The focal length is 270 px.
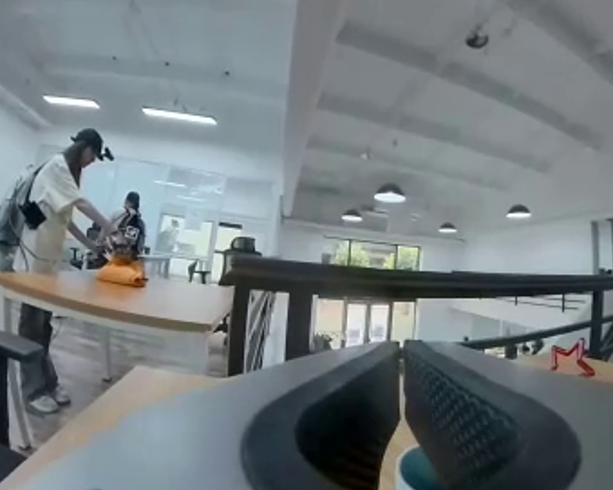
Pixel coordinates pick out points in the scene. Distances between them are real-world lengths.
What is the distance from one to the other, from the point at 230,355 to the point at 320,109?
4.566 m

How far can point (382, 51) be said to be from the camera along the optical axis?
2.911 metres

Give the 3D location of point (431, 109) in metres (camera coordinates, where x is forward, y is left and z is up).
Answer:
(4.063, -2.086, 2.402)

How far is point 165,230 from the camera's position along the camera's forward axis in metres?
5.403

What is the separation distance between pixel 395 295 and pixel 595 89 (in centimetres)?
475.1

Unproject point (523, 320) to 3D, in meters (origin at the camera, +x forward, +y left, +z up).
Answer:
(5.461, -5.280, -2.194)

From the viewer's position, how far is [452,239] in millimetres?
7051

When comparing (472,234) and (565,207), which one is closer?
(565,207)

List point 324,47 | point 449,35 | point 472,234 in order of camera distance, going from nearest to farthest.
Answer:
point 324,47
point 449,35
point 472,234

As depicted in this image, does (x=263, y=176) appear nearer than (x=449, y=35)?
No

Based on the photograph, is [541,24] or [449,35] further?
[449,35]

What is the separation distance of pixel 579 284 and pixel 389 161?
18.144 feet

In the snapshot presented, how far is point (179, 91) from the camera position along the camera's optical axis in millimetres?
4842

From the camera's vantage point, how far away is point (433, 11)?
84.48 inches

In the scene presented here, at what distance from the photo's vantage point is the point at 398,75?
134.22 inches

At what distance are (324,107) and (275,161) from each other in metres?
1.772

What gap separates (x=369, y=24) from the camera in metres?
2.634

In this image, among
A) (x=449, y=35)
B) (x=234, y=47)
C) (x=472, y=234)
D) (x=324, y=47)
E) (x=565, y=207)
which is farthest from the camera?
(x=472, y=234)

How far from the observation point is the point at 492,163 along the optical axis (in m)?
5.147

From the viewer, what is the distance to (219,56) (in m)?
3.849

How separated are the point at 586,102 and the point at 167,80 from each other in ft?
23.978

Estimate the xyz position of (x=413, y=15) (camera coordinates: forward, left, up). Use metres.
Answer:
(2.295, -1.033, 2.630)

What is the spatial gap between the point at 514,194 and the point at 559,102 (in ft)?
11.995
